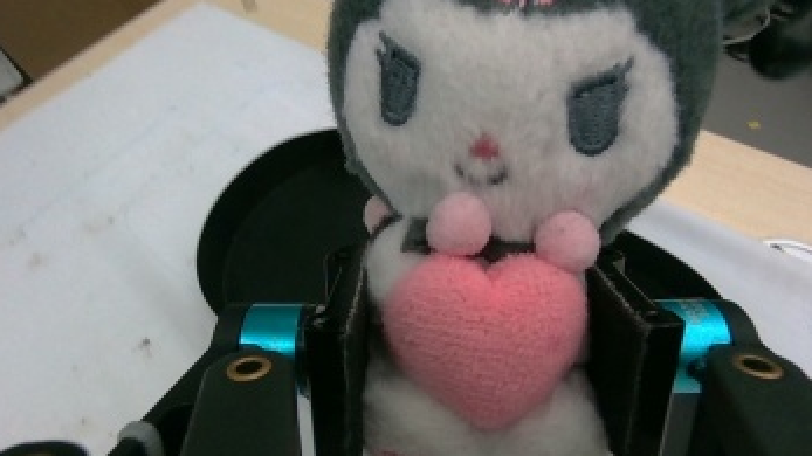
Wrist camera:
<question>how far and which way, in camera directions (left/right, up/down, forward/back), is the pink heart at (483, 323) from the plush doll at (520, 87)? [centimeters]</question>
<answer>left: 0.5 cm / down: 3.3 cm / forward: 0.5 cm</answer>
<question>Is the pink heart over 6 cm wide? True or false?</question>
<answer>false</answer>
